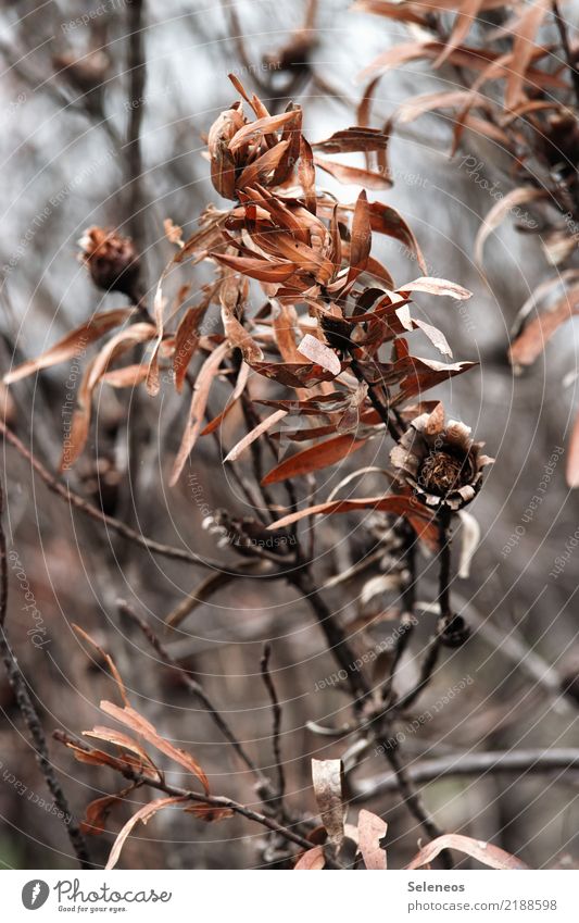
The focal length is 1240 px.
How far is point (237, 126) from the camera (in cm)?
46.6
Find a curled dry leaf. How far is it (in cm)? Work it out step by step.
Pixel: (198, 407)
Endpoints: (172, 486), (222, 342)
Size in the image = √((222 − 172)² + (486 − 342)²) = 152 px
Physical size ≈ 6.4 cm
Distance = focal length × physical size / size in the image = 1240 × 6.4 / 152 = 52.2 cm
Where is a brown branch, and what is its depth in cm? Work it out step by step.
Pixel: (203, 798)
Endpoints: (53, 735), (338, 865)
Size in the image = √((338 − 53)² + (865 − 735)²) = 313 px
Physical size ≈ 12.3 cm
Distance = focal length × physical size / size in the image = 1240 × 12.3 / 313 = 48.7 cm
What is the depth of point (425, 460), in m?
0.467
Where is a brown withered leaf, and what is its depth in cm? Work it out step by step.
Pixel: (359, 504)
Endpoints: (267, 526), (424, 507)
Size in the image = √((424 − 267)² + (526 − 507)²) = 158 px
Physical size ≈ 6.3 cm
Distance = focal length × physical size / size in the image = 1240 × 6.3 / 158 = 49.4 cm
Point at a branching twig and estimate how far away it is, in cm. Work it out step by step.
Pixel: (276, 722)
Endpoints: (265, 646), (280, 807)
Size in the image = √((280 − 265)² + (807 − 646)²) = 162 px
Physical size ≈ 6.9 cm
Distance = focal length × physical size / size in the image = 1240 × 6.9 / 162 = 52.8 cm
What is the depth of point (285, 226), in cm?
46.3
